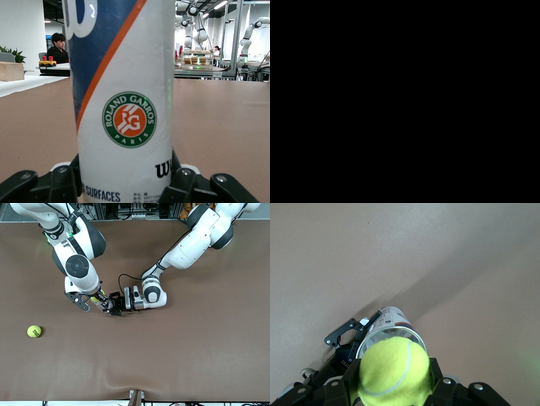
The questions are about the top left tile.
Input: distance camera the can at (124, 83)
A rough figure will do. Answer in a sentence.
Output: From where the picture was taken, the can at (124, 83) is about 10cm away.
